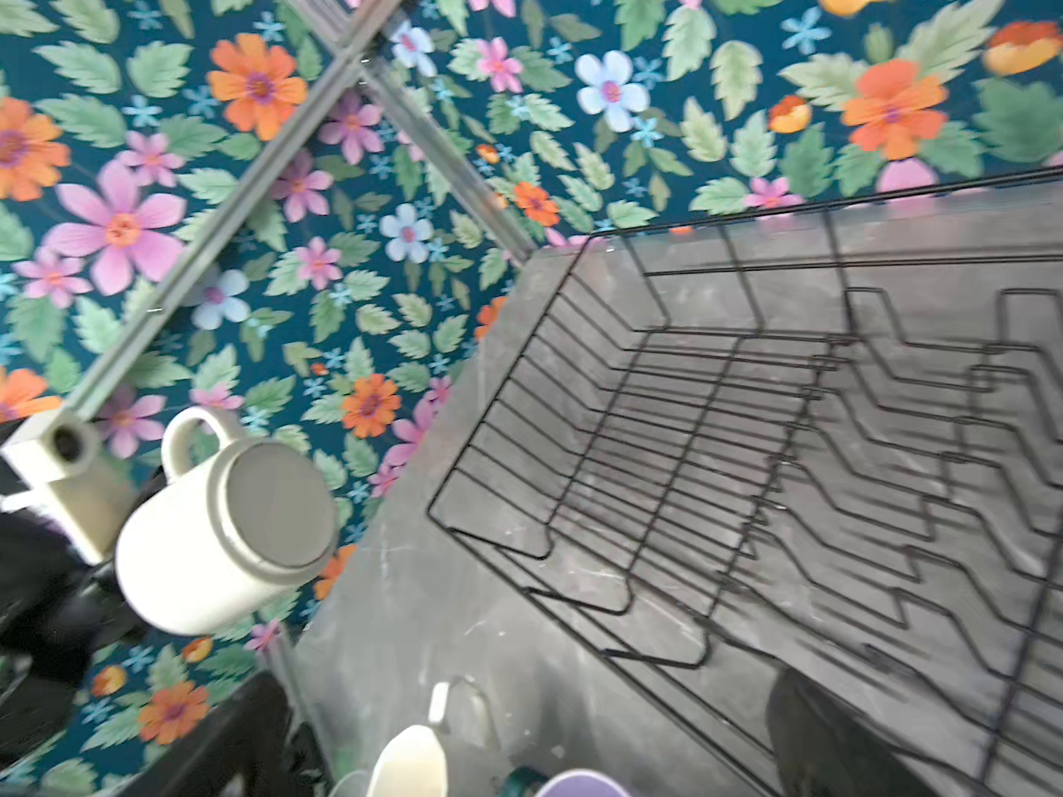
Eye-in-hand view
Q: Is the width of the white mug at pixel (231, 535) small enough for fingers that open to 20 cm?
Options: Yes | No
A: Yes
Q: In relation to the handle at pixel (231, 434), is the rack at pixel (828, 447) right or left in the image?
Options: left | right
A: right
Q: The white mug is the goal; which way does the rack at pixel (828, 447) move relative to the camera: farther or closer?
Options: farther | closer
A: closer
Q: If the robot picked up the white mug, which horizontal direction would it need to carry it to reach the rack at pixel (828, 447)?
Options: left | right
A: right
